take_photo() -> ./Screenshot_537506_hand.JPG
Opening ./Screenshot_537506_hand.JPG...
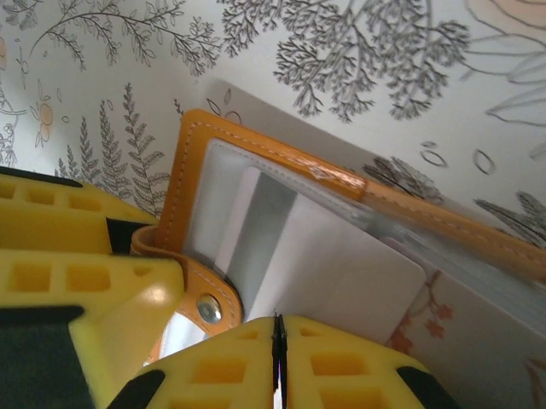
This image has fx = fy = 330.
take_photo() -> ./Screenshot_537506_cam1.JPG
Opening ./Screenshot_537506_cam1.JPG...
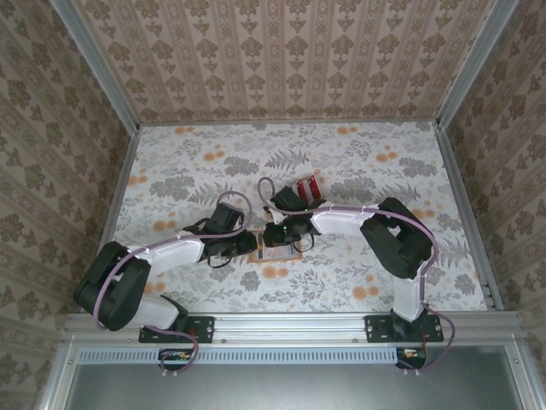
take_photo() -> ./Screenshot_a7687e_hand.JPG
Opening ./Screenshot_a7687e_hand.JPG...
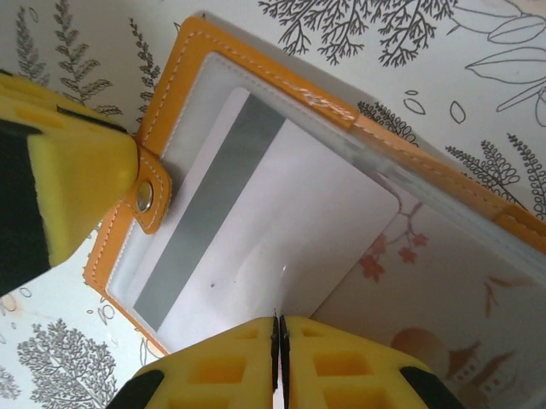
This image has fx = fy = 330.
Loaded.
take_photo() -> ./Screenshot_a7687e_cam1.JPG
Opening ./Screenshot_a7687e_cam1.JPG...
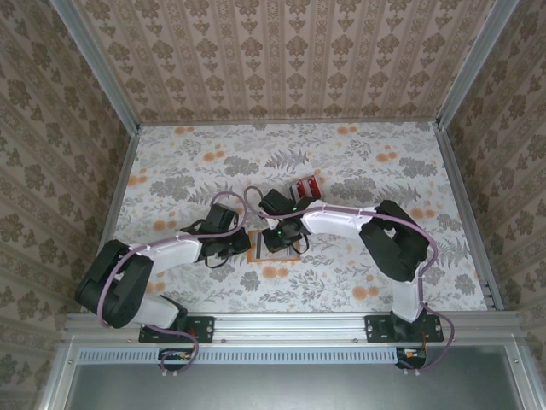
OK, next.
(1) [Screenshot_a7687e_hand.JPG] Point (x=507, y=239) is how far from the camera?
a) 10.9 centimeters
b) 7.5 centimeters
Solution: b) 7.5 centimeters
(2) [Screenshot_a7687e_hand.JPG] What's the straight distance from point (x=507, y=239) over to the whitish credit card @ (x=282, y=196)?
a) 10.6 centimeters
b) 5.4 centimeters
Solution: b) 5.4 centimeters
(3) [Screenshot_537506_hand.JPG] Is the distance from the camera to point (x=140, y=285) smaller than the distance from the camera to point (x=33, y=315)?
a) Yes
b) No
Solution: b) No
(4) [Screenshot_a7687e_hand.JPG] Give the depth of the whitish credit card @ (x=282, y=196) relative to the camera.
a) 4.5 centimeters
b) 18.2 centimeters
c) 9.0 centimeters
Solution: c) 9.0 centimeters
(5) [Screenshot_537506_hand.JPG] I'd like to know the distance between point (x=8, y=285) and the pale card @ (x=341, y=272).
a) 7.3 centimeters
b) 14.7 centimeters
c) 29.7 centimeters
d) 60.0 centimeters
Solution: a) 7.3 centimeters
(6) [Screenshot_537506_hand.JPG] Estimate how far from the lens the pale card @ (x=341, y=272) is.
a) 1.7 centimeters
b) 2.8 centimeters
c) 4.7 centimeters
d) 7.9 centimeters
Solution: d) 7.9 centimeters
